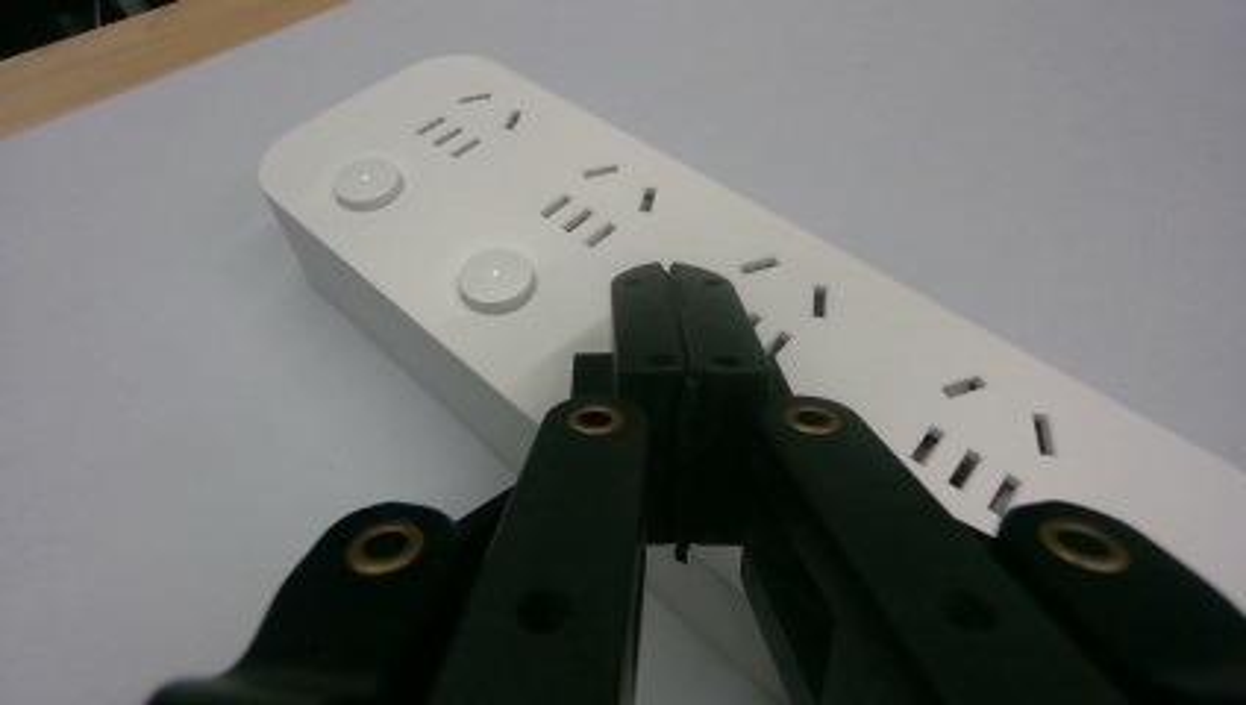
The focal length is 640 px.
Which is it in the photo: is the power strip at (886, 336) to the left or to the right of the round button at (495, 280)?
right

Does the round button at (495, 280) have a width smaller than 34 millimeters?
yes

